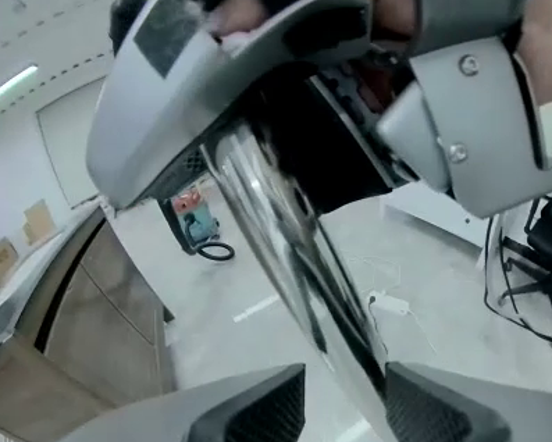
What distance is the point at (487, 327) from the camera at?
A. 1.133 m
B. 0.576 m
B. 0.576 m

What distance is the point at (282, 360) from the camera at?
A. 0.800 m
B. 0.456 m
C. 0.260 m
A. 0.800 m

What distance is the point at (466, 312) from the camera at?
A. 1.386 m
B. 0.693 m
B. 0.693 m

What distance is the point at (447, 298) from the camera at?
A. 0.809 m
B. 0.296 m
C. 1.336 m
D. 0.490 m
A. 0.809 m

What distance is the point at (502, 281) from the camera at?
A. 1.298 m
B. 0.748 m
B. 0.748 m

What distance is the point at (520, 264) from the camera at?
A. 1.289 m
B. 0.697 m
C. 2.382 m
B. 0.697 m

